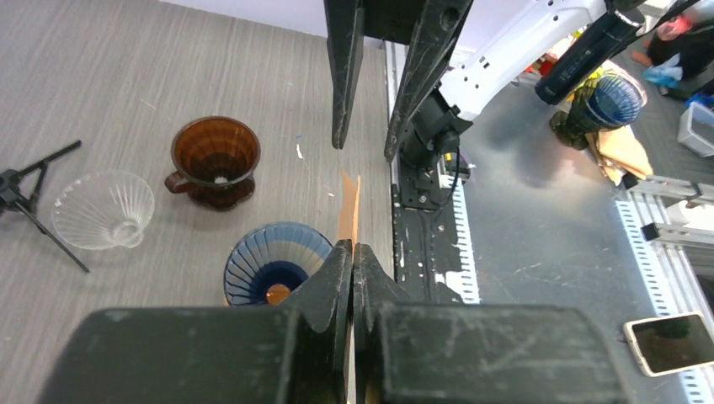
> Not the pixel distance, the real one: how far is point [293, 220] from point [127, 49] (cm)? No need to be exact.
I get 40 centimeters.
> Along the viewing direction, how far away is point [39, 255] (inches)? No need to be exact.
That's 17 inches.
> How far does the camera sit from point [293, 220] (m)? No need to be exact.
Looks like 0.53 meters.
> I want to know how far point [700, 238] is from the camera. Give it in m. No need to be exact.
The camera is 0.70 meters from point [700, 238].
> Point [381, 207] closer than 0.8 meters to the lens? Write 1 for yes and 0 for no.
1
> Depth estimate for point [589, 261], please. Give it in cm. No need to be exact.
Point [589, 261] sits about 63 centimeters away.
